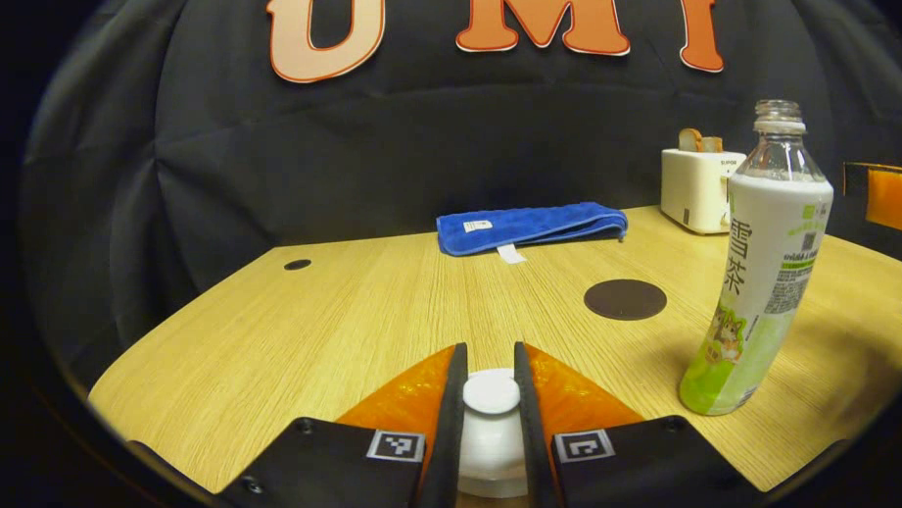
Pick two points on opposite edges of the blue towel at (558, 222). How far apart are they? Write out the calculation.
Real size ≈ 34.2 cm
Opposite edges: (438, 237), (623, 215)
Apparent size = √((623 - 438)² + (237 - 215)²) = 186 px
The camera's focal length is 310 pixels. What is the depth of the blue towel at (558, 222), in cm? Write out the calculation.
Distance = focal length × real size / apparent size = 310 × 34.2 / 186 = 57.0 cm
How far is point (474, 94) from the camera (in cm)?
54.0
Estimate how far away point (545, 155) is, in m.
0.589
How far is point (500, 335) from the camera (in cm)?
29.0
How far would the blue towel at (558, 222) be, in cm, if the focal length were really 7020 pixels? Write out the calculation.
Distance = focal length × real size / apparent size = 7020 × 34.2 / 186 = 1290.8 cm
